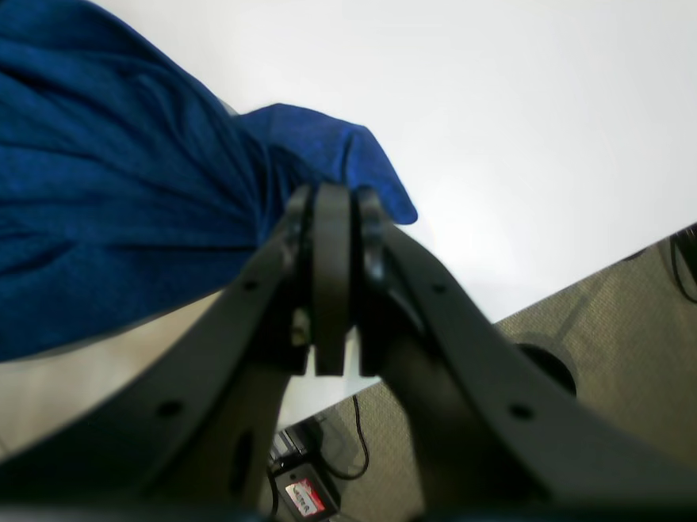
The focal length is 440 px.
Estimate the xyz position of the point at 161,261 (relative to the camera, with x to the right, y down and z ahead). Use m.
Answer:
(-0.078, 0.000, 0.179)

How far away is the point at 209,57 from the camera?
18.2 centimetres

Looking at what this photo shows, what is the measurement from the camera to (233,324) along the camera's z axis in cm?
7.4

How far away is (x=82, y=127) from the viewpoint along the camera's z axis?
0.569 feet

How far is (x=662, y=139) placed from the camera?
16.8 cm

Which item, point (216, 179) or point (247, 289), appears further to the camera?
point (216, 179)

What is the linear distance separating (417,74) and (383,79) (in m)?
0.014

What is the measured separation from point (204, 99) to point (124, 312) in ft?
0.309

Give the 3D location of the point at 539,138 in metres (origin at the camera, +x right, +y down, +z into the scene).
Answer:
(0.075, -0.049, 0.172)

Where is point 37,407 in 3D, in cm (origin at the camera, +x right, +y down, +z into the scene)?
(-13.7, 6.5, 18.9)

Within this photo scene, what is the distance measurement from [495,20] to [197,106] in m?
0.124

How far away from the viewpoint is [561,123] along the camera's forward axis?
17.1cm

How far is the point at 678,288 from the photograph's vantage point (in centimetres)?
90.7

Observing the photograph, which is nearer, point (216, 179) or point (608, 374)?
point (216, 179)

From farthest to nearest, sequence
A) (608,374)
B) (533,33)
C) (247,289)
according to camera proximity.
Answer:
1. (608,374)
2. (533,33)
3. (247,289)

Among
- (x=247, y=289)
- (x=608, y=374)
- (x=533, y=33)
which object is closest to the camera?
(x=247, y=289)

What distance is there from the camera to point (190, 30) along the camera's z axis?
7.17 inches

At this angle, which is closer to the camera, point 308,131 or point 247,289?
point 247,289

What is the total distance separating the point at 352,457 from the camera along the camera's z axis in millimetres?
963

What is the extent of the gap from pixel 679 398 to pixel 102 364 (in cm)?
113.1

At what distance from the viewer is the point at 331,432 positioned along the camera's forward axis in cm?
95.7

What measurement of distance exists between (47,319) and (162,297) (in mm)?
46

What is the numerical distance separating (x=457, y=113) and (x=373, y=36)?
46 mm
